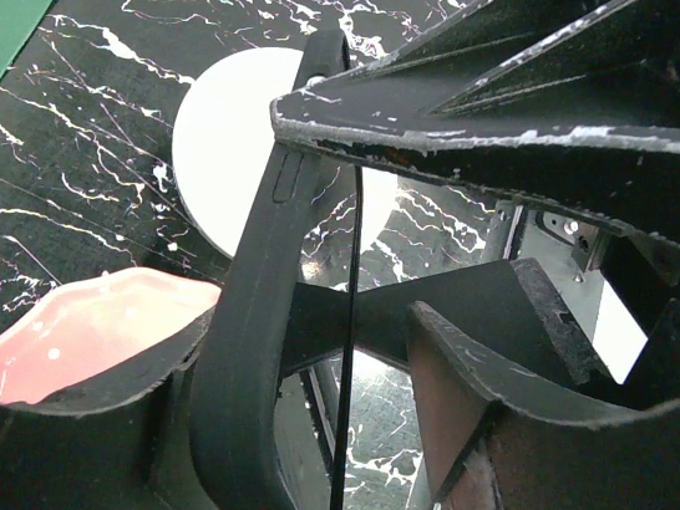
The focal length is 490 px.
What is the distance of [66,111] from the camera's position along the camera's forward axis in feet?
1.09

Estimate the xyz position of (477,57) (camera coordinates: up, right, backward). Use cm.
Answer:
(4.3, 3.0, -10.5)

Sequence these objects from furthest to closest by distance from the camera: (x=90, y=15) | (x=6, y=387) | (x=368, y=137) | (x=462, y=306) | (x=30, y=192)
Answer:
(x=90, y=15)
(x=30, y=192)
(x=6, y=387)
(x=462, y=306)
(x=368, y=137)

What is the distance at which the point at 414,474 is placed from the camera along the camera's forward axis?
407mm

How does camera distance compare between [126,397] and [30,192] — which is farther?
[30,192]

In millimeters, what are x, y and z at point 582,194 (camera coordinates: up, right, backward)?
(9, 38, -75)

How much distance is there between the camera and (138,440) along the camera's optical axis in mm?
61

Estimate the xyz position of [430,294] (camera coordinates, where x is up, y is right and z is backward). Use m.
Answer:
(-0.013, 0.031, -0.166)

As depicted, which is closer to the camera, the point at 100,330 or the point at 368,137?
the point at 368,137

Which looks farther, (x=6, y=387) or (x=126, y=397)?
(x=6, y=387)

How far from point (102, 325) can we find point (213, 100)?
0.537ft

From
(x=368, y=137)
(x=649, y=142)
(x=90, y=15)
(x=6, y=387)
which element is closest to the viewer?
(x=649, y=142)

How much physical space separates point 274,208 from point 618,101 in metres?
0.07

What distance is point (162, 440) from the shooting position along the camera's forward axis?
0.07m

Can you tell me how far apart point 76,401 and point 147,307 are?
279 millimetres

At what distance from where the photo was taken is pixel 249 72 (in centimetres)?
31.8

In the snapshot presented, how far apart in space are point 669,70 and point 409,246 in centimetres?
34.7

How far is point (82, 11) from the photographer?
0.34m

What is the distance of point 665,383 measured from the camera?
0.394ft

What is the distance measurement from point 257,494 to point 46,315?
28.0 centimetres

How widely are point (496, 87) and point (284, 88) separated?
0.26m

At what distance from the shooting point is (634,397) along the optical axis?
0.438 feet

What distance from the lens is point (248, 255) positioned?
87 mm
